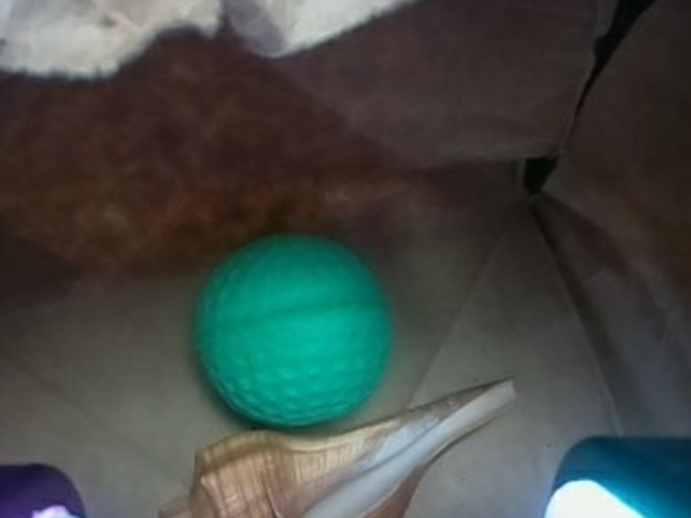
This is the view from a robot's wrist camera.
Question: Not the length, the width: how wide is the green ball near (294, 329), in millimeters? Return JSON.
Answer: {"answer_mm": 40}

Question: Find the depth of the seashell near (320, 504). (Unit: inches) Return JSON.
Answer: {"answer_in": 4.1}

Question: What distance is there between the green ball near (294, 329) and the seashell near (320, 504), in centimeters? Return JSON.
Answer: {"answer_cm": 3.2}

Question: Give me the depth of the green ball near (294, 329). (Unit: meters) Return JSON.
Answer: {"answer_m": 0.108}

